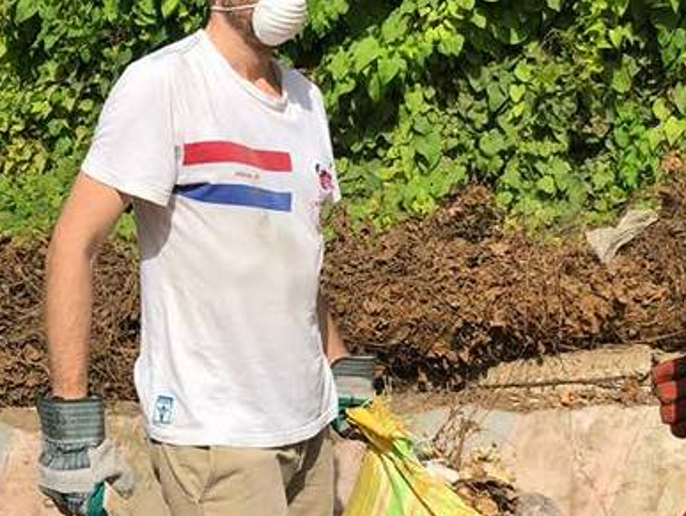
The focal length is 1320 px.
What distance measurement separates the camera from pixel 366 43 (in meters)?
6.38

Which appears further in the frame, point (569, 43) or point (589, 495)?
point (569, 43)

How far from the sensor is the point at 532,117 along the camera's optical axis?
6.20 meters

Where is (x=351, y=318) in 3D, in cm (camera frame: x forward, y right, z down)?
(495, 3, 23)

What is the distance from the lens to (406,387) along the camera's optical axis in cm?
501

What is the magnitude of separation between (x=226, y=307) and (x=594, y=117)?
12.1 feet

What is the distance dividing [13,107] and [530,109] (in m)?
3.56

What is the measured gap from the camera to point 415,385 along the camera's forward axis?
5002 mm

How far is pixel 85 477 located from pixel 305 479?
21.3 inches

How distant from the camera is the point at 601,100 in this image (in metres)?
6.15

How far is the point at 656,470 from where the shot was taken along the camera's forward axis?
15.0 feet

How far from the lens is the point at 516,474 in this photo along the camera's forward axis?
4623 millimetres

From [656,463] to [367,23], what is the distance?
287 centimetres

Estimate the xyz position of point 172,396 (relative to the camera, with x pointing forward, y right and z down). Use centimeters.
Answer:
(288, -37, 30)

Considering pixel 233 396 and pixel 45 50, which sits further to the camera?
pixel 45 50

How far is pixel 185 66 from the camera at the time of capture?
112 inches

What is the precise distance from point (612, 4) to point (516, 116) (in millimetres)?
665

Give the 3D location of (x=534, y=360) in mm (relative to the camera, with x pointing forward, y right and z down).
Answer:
(4926, 721, 388)

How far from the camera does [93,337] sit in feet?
16.5

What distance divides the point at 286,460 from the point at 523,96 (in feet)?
11.7

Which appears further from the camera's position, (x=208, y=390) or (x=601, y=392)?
(x=601, y=392)

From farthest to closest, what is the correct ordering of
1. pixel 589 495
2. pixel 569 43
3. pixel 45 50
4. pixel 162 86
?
pixel 45 50 → pixel 569 43 → pixel 589 495 → pixel 162 86

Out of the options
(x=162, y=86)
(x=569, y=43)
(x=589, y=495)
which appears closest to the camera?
(x=162, y=86)
